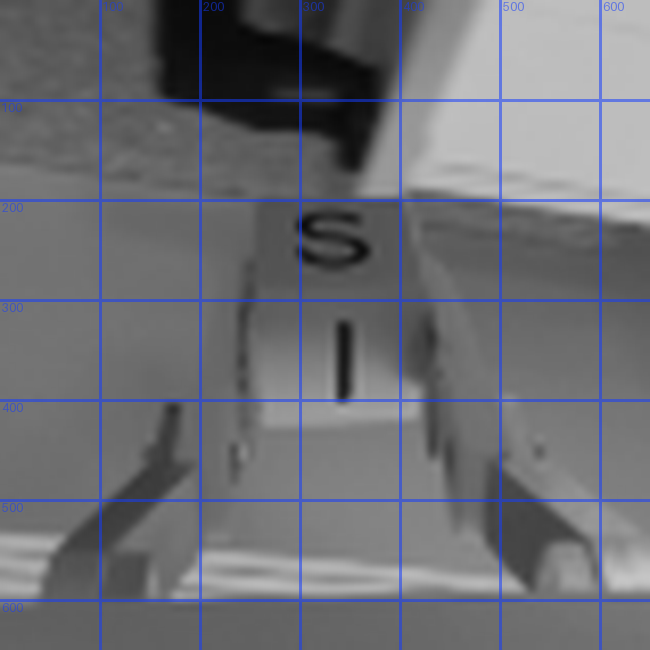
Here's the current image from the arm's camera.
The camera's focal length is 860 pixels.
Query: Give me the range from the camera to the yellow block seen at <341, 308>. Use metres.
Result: About 0.200 meters from the camera.
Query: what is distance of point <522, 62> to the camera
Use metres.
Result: 0.336 meters.
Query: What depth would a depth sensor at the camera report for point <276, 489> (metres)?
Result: Maybe 0.407 meters.
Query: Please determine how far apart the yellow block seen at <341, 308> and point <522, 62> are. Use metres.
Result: Around 0.183 meters, point to point.
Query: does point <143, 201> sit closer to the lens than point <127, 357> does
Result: No.
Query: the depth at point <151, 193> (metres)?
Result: It's about 0.515 meters away.
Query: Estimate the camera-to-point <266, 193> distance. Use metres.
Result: Approximately 0.526 meters.
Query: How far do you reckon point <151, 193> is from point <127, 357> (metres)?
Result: Just about 0.126 meters.
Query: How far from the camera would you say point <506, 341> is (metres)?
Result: About 0.486 meters.
